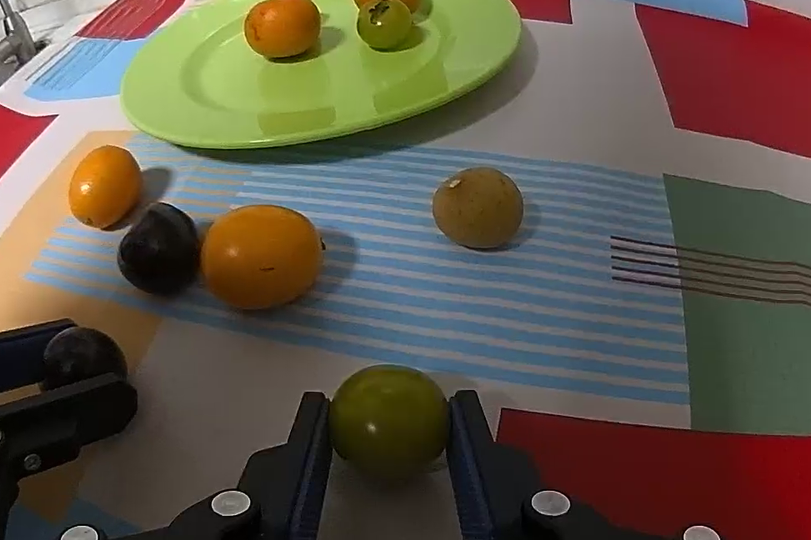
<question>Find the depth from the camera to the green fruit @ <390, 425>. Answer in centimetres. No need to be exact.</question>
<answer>~10 cm.</answer>
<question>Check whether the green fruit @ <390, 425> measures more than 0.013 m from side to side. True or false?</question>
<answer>True.</answer>
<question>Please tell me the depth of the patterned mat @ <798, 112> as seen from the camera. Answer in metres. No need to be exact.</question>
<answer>~0.21 m.</answer>
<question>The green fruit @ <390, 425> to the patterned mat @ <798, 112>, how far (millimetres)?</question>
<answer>~280 mm.</answer>
